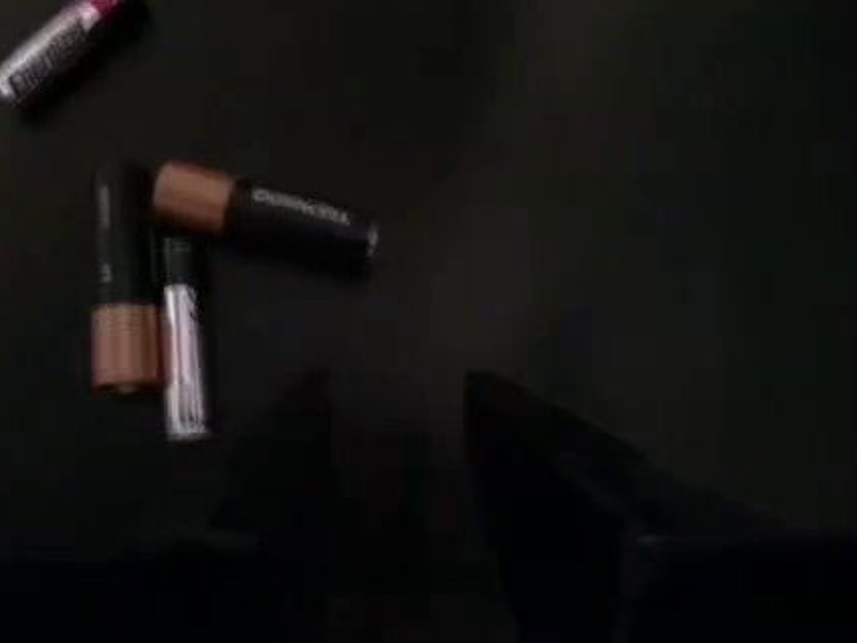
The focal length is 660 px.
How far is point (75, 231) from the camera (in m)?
0.155
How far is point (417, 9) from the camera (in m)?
0.169
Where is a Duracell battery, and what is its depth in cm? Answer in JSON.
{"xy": [267, 219], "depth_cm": 14.2}
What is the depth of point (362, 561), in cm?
13.7
